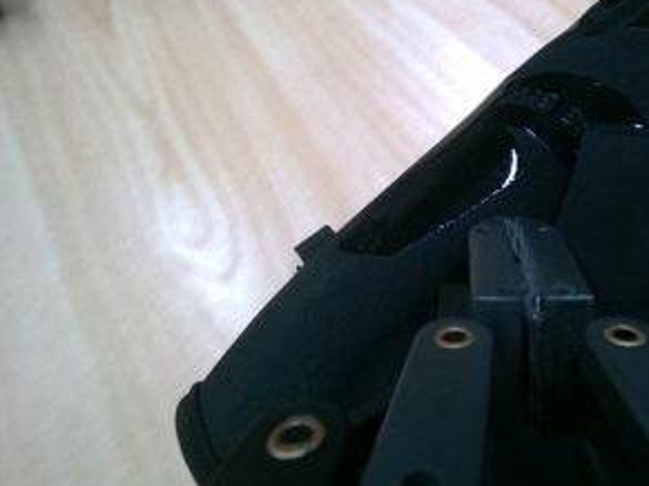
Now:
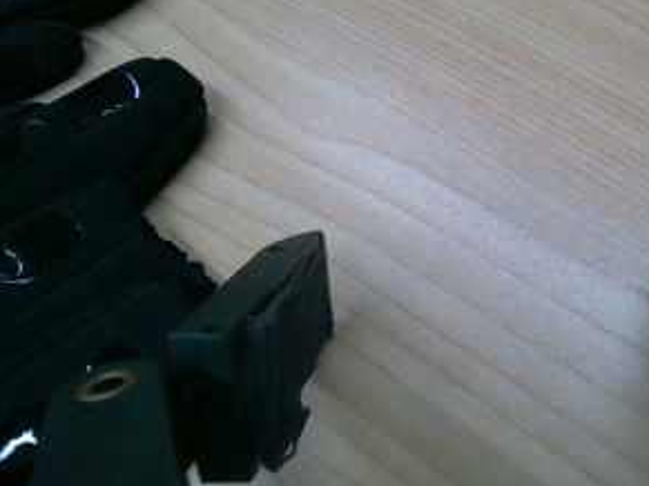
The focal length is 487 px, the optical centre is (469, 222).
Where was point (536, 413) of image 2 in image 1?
out of view
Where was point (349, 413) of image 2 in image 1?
out of view
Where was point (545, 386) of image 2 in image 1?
out of view
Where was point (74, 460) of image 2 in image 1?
on the gripper
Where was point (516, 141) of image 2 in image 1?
out of view
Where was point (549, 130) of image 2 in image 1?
out of view
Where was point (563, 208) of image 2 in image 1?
out of view
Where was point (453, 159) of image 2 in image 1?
out of view
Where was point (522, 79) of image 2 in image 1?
out of view
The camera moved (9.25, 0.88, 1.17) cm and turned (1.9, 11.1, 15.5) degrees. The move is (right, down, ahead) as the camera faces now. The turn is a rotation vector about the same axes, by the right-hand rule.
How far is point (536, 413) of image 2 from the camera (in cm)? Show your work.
In image 1: out of view, so can't triangulate
Depth by eye ≈ 9.6 cm
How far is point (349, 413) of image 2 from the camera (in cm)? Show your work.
In image 1: out of view, so can't triangulate
Depth by eye ≈ 9.6 cm
